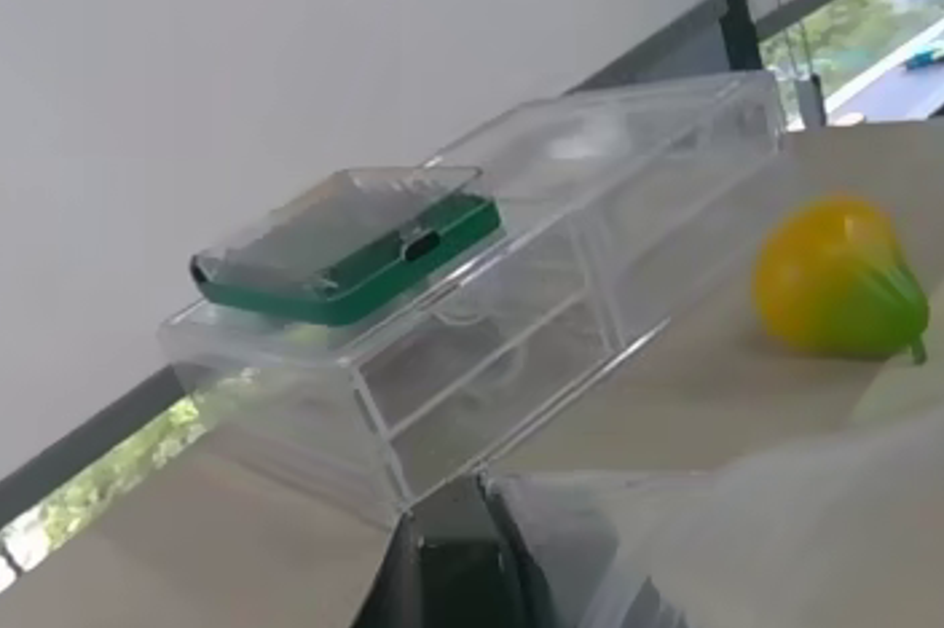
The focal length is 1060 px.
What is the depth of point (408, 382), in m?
0.46
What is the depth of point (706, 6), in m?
0.97
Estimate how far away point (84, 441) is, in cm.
77.8
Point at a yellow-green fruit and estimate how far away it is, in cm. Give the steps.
Pixel: (840, 275)
Endpoints: (754, 274), (918, 280)
Size in the image = √((918 − 754)² + (280 − 274)²) = 164 px
Actual size ≈ 6.7 cm
Distance = focal length × actual size / size in the image = 1060 × 6.7 / 164 = 43.3 cm
